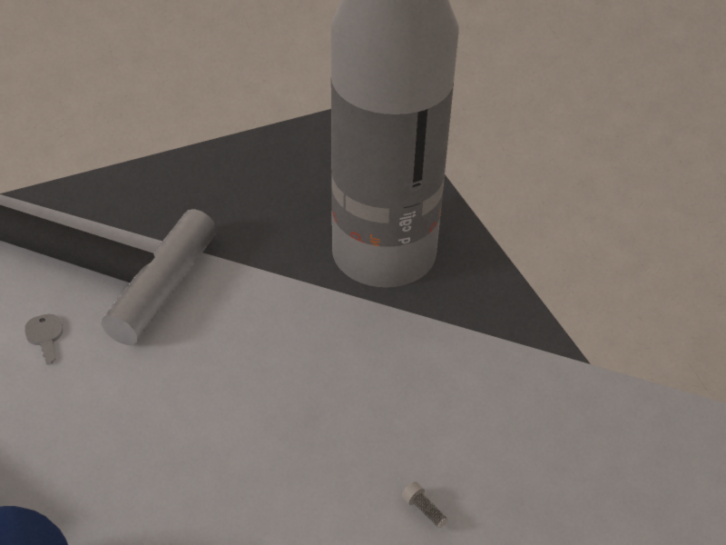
In camera coordinates, the hammer near column 118, row 262 has a depth of 68.7 cm.
As the crow flies, the hammer near column 118, row 262 to the bolt near column 423, row 503 is 26.8 cm.
Pixel column 406, row 132 sits 60.9 cm from the camera.
Checking the key near column 44, row 333 against the bolt near column 423, row 503, the one with less depth is the bolt.
Pixel column 354, row 271 appears at a camera distance of 70.5 cm.
